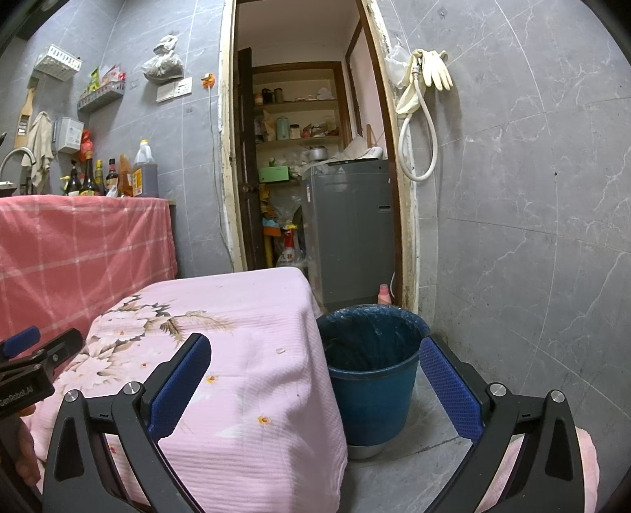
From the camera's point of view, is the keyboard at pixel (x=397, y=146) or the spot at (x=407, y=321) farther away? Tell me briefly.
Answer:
I can't answer that: there isn't a keyboard in the photo.
